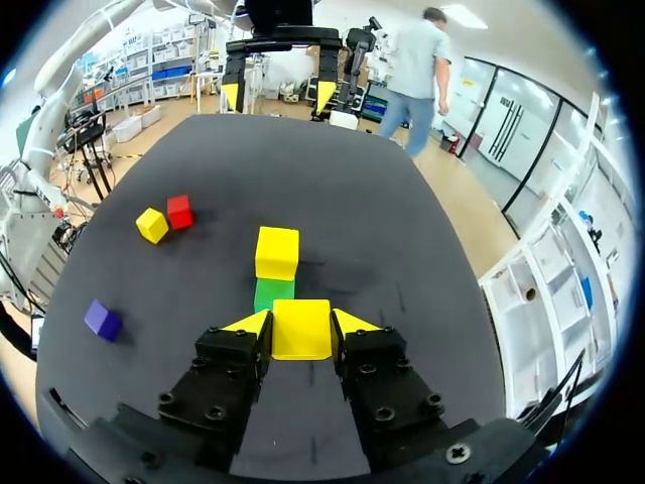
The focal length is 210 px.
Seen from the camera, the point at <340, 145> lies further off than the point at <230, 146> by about 0.086 metres.
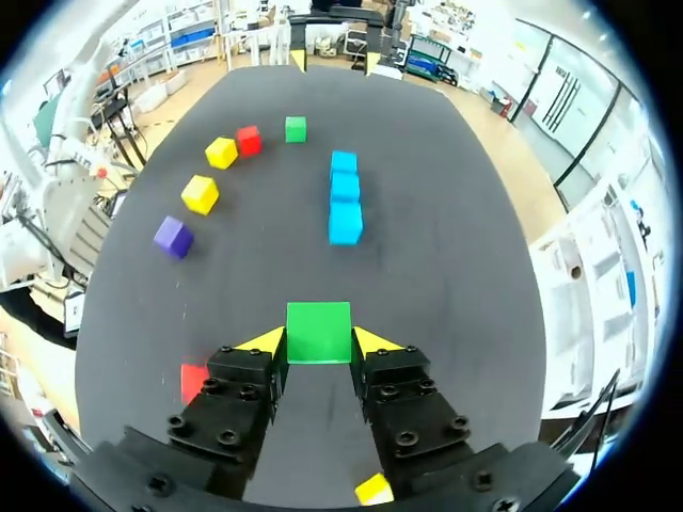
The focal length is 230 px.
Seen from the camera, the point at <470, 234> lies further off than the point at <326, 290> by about 0.051 metres.
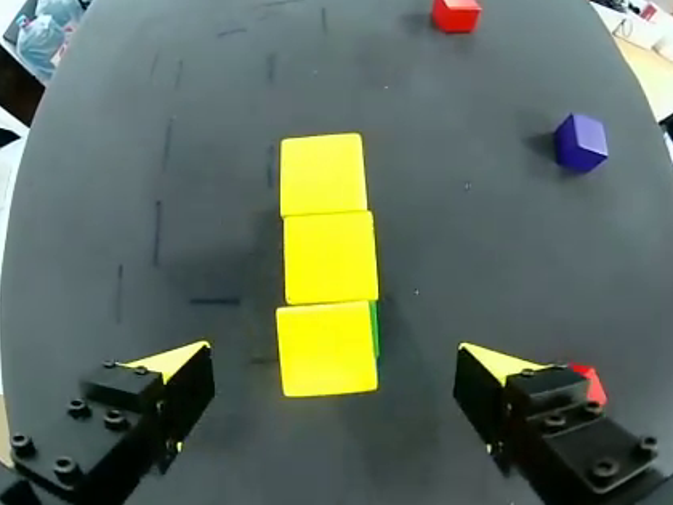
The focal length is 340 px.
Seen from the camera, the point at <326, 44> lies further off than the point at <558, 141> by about 0.032 metres.
